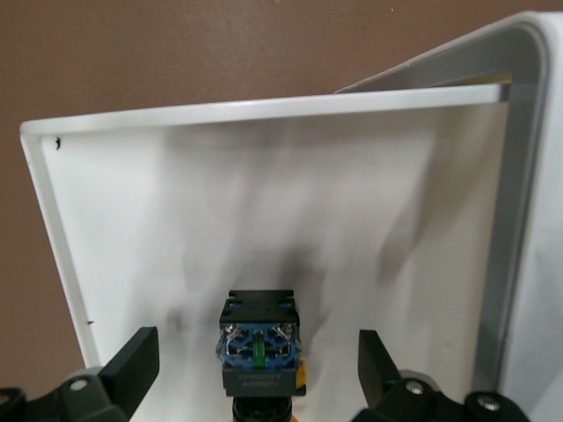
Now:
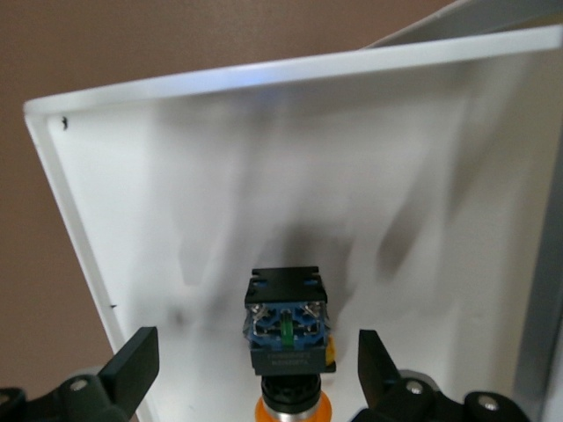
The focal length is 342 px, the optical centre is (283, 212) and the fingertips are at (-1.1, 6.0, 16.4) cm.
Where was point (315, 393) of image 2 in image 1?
[285, 417]
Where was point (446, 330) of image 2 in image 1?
[418, 356]
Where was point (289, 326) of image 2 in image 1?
[261, 347]
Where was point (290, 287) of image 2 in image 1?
[264, 309]
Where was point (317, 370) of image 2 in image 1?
[287, 393]
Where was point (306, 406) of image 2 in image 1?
out of view
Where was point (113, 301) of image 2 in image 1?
[90, 318]
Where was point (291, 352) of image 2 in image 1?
[262, 374]
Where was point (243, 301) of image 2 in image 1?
[218, 320]
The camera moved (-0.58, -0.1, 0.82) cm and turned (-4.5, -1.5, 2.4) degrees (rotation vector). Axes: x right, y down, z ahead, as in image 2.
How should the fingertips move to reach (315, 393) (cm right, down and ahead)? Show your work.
Match in image 1: (285, 417)
Lens distortion: small
Without the rotation = (285, 417) rotated by (4.5, 1.5, -2.4) degrees = (301, 382)
Disparity in x = 301 - 315 = -14 px
Pixels from centre = 301 - 283 = 18 px
Depth = (focal length * move right - pixels from centre * move ahead) / disparity = (342 * (-0.58) - 18 * 0.82) / (-14) = (-198.36 - 14.76) / (-14) = -213.12 / (-14) = 15.2 cm
Right of the camera = (x - centre x) * depth / focal length = (315 - 283) * 15.2 / 342 = 1.4 cm
Down from the camera = (y - centre y) * depth / focal length = (393 - 212) * 15.2 / 342 = 8.0 cm
Offset = (right, down, depth) - fingertips = (1.4, 8.0, 15.2) - (-1.1, 6.0, 16.4) = (2.5, 2.0, -1.2) cm
Between the fingers? no
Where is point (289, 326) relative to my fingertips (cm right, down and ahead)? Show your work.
Match in image 1: (261, 347)
Lens distortion: small
Without the rotation = (261, 347) rotated by (4.5, 1.5, -2.4) degrees = (275, 317)
Disparity in x = 275 - 289 = -14 px
Pixels from centre = 275 - 283 = -8 px
Depth = (focal length * move right - pixels from centre * move ahead) / disparity = (342 * (-0.58) - (-8) * 0.82) / (-14) = (-198.36 - (-6.56)) / (-14) = -191.8 / (-14) = 13.7 cm
Right of the camera = (x - centre x) * depth / focal length = (289 - 283) * 13.7 / 342 = 0.2 cm
Down from the camera = (y - centre y) * depth / focal length = (326 - 212) * 13.7 / 342 = 4.6 cm
Offset = (right, down, depth) - fingertips = (0.2, 4.6, 13.7) - (-1.1, 6.0, 16.4) = (1.3, -1.4, -2.7) cm
Between the fingers? maybe
